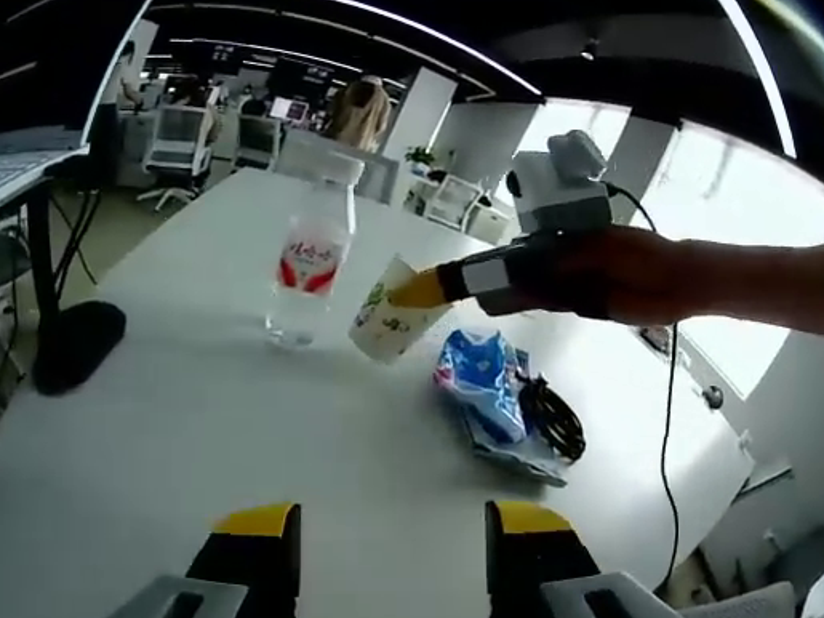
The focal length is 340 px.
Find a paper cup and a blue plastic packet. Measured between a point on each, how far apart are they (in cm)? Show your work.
Paper cup: at (386, 329), depth ≈ 27.8 cm
Blue plastic packet: at (474, 372), depth ≈ 34.9 cm
Gap in the image plane ≈ 9.9 cm
Depth gap = 34.9 - 27.8 = 7.1 cm
Total distance = √(gap in the image plane² + depth gap²) = √(9.9² + 7.1²) = 12.2 cm
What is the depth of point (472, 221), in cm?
325.5
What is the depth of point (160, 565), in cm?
12.0
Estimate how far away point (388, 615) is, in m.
0.151
